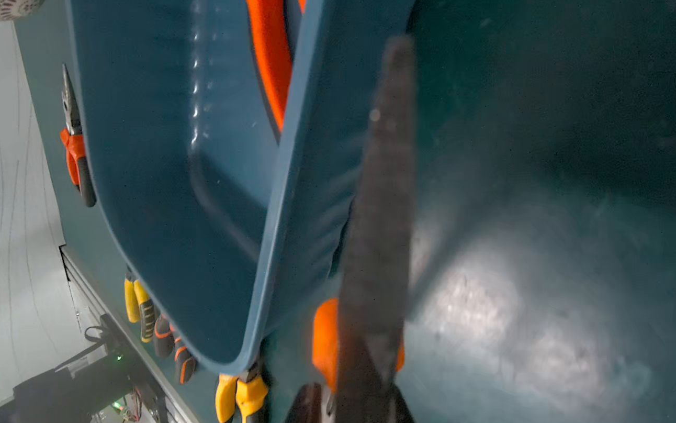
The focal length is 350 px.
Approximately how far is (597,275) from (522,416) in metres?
0.067

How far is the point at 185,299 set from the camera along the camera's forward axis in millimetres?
206

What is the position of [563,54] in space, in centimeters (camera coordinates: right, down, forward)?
(7.0, -4.5, 10.8)

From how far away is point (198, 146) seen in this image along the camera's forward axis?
9.83 inches

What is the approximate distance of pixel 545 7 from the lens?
108 mm

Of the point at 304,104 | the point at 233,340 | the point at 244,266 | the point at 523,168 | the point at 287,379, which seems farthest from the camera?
the point at 287,379

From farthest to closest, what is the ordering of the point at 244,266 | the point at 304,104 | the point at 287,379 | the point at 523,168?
the point at 287,379, the point at 244,266, the point at 523,168, the point at 304,104

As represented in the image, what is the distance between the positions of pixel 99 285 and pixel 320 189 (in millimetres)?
588

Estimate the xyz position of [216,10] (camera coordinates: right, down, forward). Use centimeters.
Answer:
(-7.0, -10.9, 20.5)

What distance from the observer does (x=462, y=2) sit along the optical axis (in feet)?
0.402

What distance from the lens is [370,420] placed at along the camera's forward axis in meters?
0.070

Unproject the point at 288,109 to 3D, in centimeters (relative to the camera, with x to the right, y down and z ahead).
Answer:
(-1.3, -2.6, 9.5)

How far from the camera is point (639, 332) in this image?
0.112 meters

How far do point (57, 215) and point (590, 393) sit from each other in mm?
809

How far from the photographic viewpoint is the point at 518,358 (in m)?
0.140

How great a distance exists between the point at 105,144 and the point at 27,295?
680 millimetres

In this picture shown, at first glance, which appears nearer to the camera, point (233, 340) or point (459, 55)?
point (459, 55)

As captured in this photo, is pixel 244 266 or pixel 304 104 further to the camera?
pixel 244 266

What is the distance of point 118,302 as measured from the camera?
0.512 m

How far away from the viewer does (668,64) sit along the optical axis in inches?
3.68

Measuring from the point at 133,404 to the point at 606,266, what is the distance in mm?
628

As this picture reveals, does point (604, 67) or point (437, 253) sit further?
point (437, 253)

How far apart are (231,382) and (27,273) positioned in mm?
608
